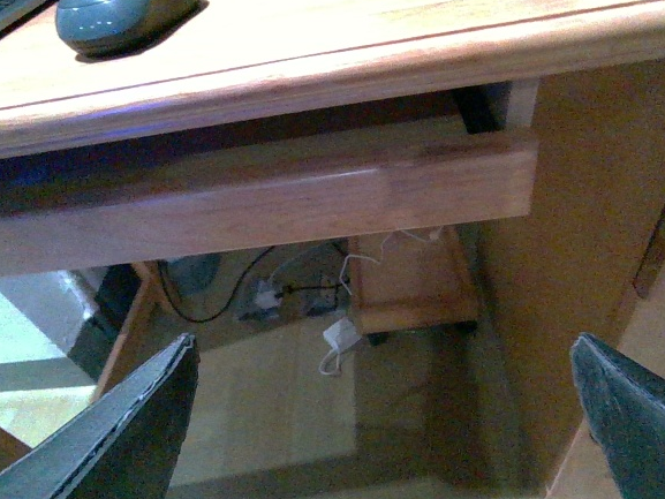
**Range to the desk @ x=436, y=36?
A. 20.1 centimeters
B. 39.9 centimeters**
A

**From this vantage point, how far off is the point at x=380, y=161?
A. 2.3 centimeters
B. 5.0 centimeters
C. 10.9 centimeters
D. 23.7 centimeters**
D

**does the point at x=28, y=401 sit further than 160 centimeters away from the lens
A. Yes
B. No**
B

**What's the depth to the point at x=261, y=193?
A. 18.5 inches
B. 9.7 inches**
B

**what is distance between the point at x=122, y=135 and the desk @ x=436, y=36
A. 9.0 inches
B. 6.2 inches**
B

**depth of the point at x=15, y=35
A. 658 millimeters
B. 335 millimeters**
B

